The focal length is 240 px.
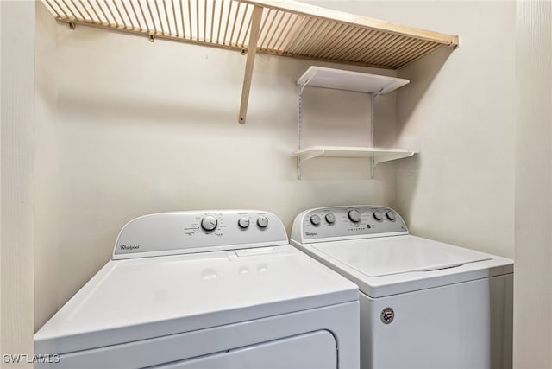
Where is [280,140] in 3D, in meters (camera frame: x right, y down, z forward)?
(0.03, -0.25, 1.39)

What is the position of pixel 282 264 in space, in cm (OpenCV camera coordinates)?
(2, 29, 90)

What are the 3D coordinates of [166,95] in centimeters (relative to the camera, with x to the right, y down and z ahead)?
(-54, -44, 120)

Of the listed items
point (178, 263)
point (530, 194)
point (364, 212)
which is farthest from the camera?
point (364, 212)

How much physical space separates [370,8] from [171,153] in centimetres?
124

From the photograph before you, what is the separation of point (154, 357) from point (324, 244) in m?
0.84

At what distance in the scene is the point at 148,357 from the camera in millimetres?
506

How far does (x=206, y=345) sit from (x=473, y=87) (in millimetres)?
1439

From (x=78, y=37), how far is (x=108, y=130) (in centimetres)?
42

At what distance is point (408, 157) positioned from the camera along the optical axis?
4.92 ft

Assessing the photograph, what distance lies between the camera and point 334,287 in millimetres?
659

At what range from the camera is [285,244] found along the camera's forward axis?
1.16m

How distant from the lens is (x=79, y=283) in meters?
1.11

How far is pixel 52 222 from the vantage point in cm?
102

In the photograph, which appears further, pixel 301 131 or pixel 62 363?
pixel 301 131

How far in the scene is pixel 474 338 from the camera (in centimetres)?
82

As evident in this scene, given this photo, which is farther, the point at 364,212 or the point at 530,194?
the point at 364,212

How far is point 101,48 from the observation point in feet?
3.66

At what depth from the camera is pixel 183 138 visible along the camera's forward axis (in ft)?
4.03

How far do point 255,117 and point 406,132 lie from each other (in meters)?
0.94

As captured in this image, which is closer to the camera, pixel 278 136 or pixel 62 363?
pixel 62 363

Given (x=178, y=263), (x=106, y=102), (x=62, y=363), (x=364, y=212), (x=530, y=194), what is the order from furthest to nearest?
(x=364, y=212) > (x=106, y=102) > (x=178, y=263) > (x=530, y=194) > (x=62, y=363)

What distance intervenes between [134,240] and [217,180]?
47 cm
